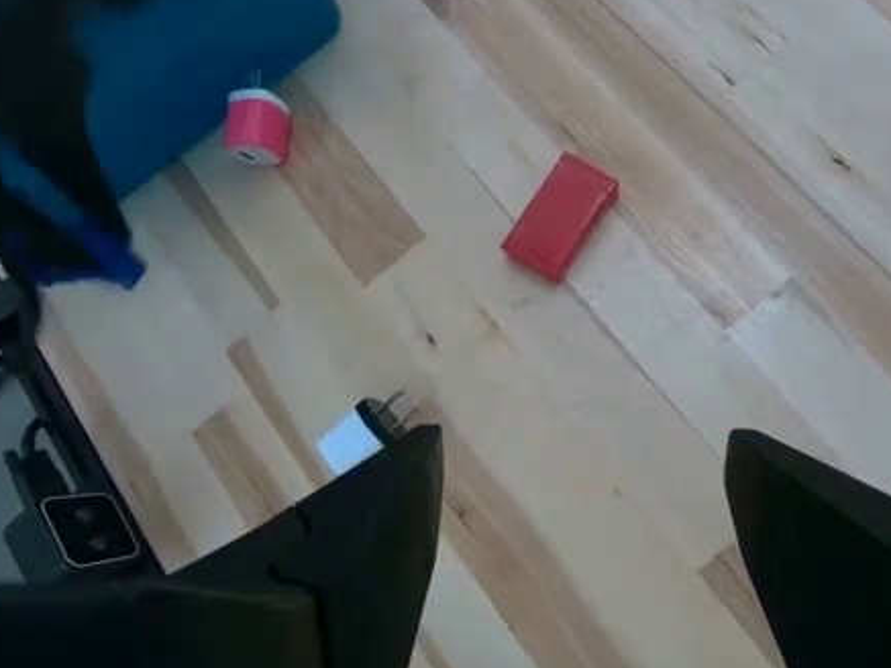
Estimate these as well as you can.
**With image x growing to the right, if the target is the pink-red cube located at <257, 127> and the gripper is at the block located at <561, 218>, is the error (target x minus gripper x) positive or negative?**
negative

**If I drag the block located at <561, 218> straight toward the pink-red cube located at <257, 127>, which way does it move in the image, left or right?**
left

